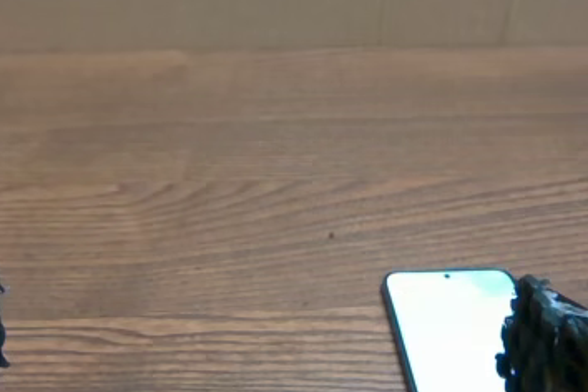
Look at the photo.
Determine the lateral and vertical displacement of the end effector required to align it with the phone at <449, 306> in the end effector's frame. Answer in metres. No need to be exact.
It's 0.10 metres right and 0.15 metres down in the gripper's frame.
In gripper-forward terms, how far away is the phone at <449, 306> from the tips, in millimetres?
Estimated 148 millimetres.
